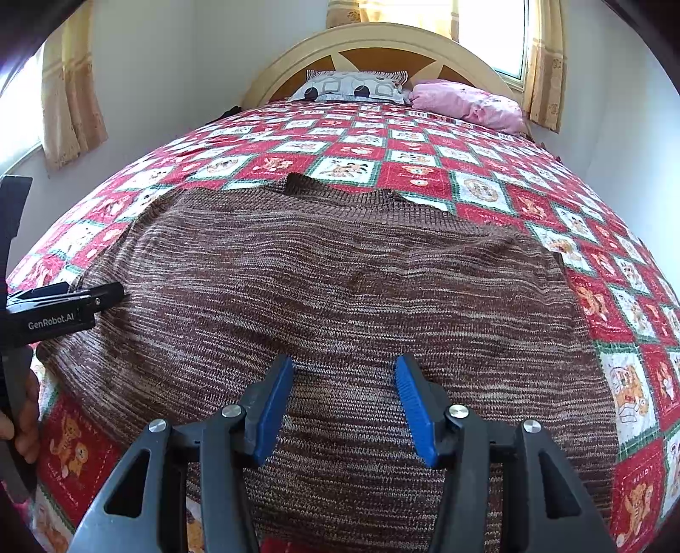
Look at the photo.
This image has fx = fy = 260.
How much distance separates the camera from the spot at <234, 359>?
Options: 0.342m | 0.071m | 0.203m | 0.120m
0.120m
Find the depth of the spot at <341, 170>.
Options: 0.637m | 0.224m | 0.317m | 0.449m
0.317m
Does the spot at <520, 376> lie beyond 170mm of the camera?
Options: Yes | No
No
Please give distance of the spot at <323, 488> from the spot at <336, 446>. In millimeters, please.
20mm.
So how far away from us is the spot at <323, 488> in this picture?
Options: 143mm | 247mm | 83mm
83mm
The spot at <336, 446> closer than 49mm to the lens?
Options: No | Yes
No
